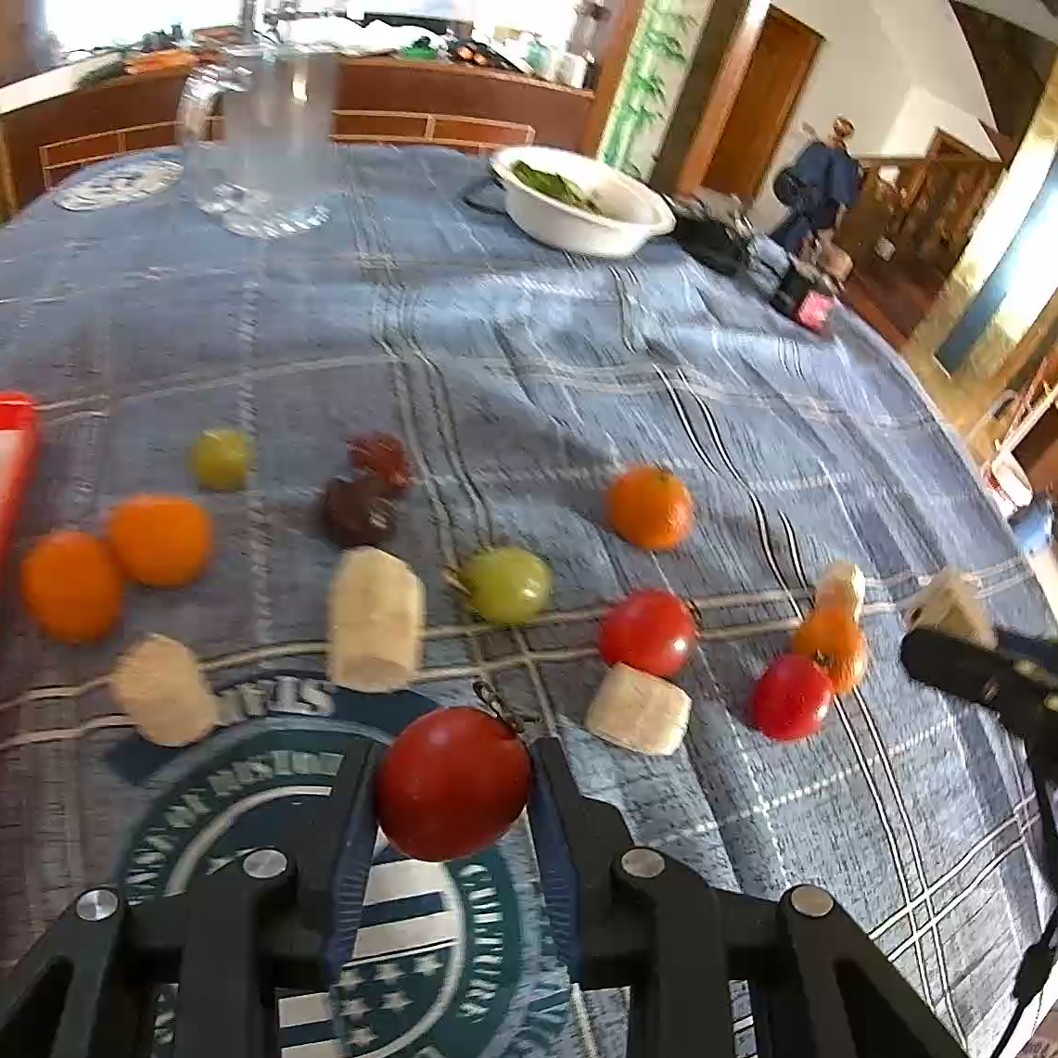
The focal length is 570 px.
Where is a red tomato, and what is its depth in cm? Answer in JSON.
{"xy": [457, 771], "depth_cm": 10.2}
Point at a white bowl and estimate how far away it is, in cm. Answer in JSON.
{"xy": [637, 215], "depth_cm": 37.7}
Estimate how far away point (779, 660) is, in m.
0.187
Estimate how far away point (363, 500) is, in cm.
19.0
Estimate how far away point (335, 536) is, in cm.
19.6
